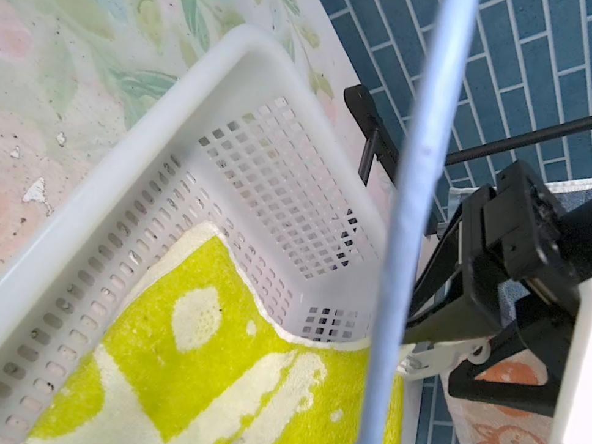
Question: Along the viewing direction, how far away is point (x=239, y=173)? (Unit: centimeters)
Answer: I'd estimate 34.8 centimeters.

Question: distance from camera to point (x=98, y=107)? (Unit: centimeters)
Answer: The camera is 29.5 centimeters from point (x=98, y=107).

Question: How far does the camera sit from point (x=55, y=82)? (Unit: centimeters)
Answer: That's 27.7 centimeters.

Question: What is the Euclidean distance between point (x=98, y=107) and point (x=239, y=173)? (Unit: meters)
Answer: They're about 0.104 meters apart.

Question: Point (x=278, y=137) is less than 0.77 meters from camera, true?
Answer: Yes.

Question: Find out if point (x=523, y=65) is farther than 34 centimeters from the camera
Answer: Yes.

